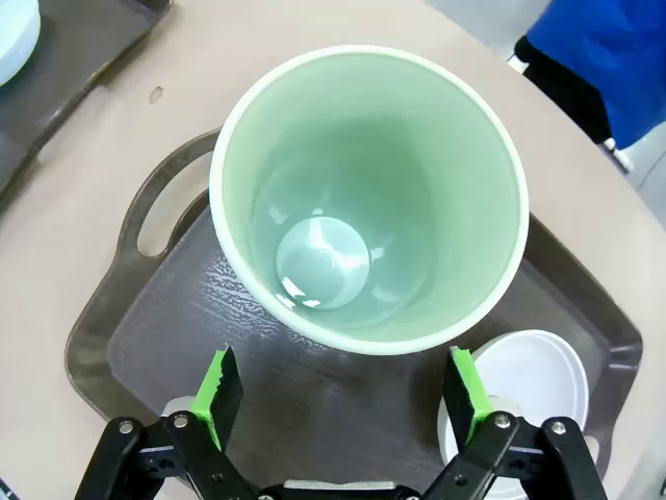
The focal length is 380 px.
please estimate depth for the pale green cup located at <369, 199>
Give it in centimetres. 19.2 cm.
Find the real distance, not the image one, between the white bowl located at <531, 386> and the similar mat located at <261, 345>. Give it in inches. 7.6 in.
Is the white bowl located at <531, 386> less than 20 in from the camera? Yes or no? Yes.
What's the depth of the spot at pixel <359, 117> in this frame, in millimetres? 131 mm.
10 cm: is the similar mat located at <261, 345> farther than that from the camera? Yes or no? Yes.
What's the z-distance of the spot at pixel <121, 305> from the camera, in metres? 0.222 m.
